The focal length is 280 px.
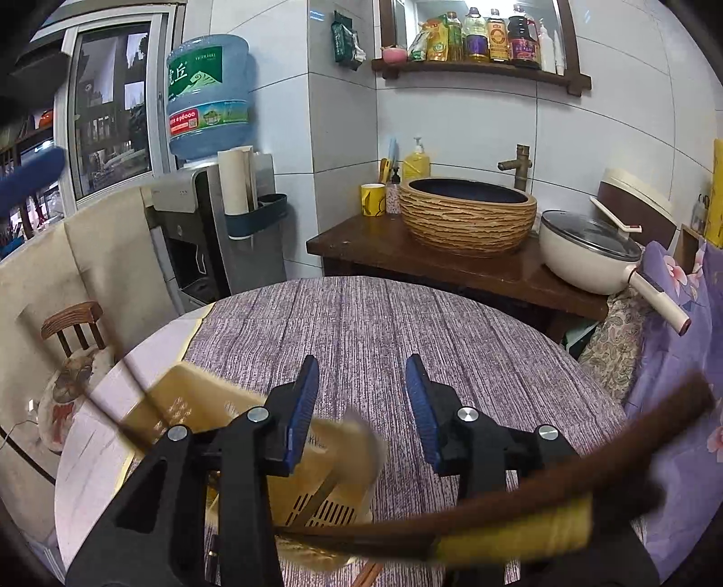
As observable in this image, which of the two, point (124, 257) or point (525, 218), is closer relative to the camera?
point (525, 218)

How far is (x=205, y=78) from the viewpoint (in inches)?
18.90

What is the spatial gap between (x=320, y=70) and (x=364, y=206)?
1.592 feet

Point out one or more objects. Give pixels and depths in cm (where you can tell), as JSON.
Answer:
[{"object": "yellow mug", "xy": [373, 199], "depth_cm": 91.4}, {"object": "wooden chair", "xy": [74, 321]}, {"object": "water dispenser", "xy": [204, 212]}, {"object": "wooden counter", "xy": [452, 267], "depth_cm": 59.1}, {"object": "cream pot", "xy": [588, 253], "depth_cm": 41.2}, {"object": "round purple-clothed table", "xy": [384, 325], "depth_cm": 42.5}]

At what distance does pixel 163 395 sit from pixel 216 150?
74.0 cm

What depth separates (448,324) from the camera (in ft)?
1.388

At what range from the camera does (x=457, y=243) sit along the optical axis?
0.604 metres

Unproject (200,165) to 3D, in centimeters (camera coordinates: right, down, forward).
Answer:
(-42.7, -33.4, 59.1)

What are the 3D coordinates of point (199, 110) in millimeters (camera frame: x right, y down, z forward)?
(-432, -478, 524)

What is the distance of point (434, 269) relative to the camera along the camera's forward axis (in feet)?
1.976

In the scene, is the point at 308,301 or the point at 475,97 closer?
the point at 308,301

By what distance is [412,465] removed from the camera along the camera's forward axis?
0.760ft

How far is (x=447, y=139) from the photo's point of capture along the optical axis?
84.4cm

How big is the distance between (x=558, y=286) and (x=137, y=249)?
3.973 ft

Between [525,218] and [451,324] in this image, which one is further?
[525,218]

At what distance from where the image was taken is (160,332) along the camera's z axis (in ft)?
1.321

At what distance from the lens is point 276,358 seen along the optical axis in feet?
1.199

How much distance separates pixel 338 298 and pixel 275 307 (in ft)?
0.369
